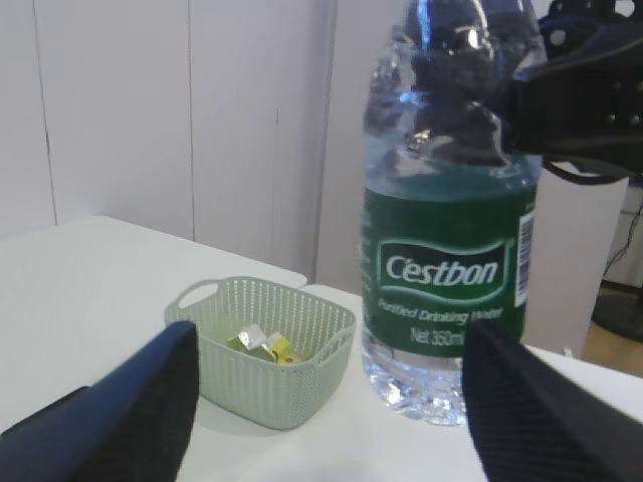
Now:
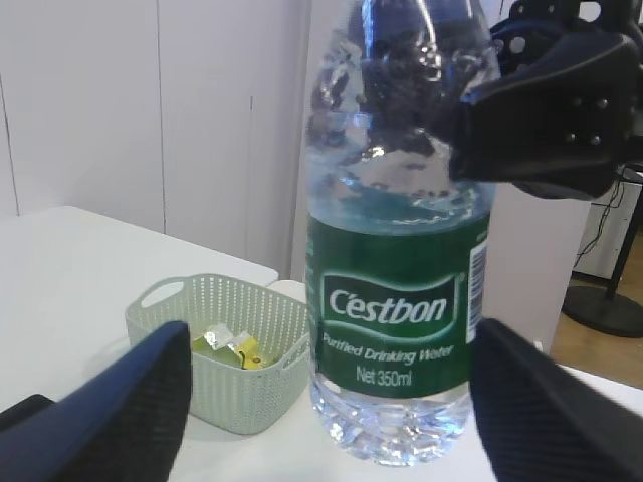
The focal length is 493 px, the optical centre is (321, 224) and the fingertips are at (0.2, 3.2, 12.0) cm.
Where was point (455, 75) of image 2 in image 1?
[507, 58]
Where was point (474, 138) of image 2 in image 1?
[526, 112]
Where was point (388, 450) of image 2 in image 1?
[438, 409]
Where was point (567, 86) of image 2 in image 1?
[607, 71]
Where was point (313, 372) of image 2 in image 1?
[367, 337]
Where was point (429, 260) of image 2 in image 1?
[482, 225]
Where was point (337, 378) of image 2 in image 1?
[391, 340]
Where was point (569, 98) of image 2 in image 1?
[610, 82]
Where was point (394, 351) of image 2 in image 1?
[447, 312]
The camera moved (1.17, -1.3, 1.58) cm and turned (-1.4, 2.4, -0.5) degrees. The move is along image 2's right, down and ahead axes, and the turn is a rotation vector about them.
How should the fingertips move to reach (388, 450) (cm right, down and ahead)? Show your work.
In image 1: (438, 409)
Lens distortion: small
Without the rotation = (438, 409) rotated by (1.4, -2.4, 0.5) degrees = (414, 395)
Disparity in y = 395 - 450 = -55 px
Pixels from centre = 395 - 224 = 171 px
Depth = (focal length · move down - pixels from centre · move ahead) / disparity = (493 · (-1.3) - 171 · 1.58) / (-55) = (-640.9 - 270.18) / (-55) = -911.08 / (-55) = 16.6 cm
Right of the camera = (x - centre x) · depth / focal length = (388 - 321) · 16.6 / 493 = 2.3 cm
Down from the camera = (y - centre y) · depth / focal length = (450 - 224) · 16.6 / 493 = 7.6 cm
From the fingertips = (right, down, depth) - fingertips = (2.3, 7.6, 16.6) - (0.2, 3.2, 12.0) = (2.1, 4.4, 4.6) cm
Between the fingers? no
